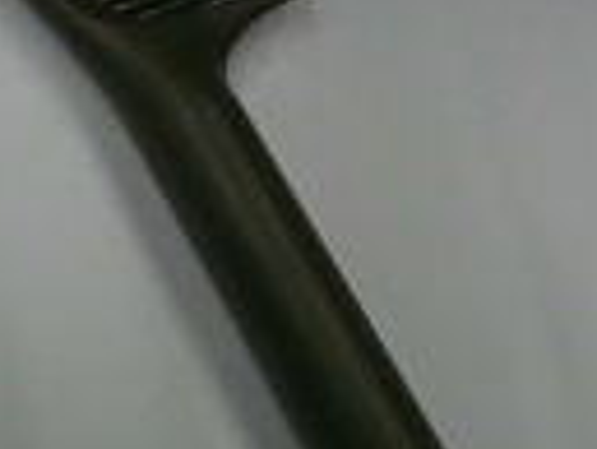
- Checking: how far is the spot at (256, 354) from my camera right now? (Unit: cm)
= 16.3
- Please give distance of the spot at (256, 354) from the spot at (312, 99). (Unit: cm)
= 5.0
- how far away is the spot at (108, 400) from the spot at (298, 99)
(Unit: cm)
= 6.5
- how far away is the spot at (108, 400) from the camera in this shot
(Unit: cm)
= 15.7
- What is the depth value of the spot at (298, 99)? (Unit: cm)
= 18.5
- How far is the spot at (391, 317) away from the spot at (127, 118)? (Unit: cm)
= 5.7
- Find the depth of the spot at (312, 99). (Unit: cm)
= 18.6
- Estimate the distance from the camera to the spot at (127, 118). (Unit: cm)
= 16.8
